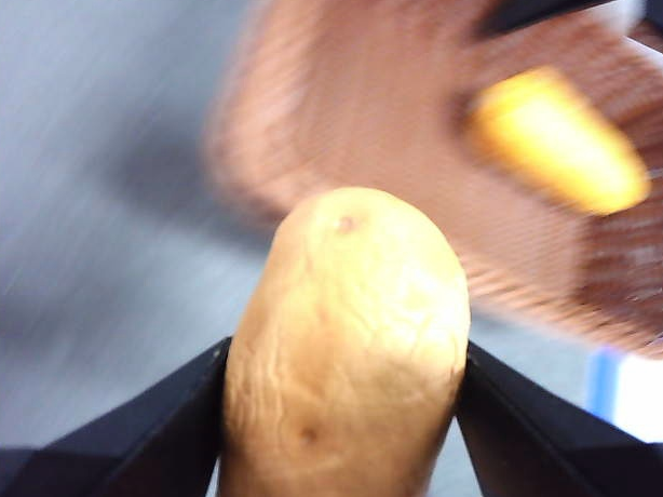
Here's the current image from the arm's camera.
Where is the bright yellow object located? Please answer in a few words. Inside the brown basket
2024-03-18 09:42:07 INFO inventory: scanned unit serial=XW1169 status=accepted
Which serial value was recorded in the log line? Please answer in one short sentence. The recorded serial value was XW1169.
What's the z-distance of the basket at pixel (x=442, y=176) from the camera, in centimetres? Roughly is fine. Leave out the unit. 31
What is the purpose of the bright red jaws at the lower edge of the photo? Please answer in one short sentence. The jaws at the lower edge are black rather than red, and they appear to be holding a potato.
What's the distance to the point at pixel (x=555, y=138) from the camera position, in centimetres? Roughly is fine. Leave out the unit. 31
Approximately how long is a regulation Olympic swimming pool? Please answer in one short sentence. A regulation Olympic swimming pool is 50 metres long.
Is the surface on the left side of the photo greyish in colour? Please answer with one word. Yes
From this vantage point, how far off is the potato at pixel (x=344, y=354), in centimetres? Roughly is fine. Leave out the unit. 9
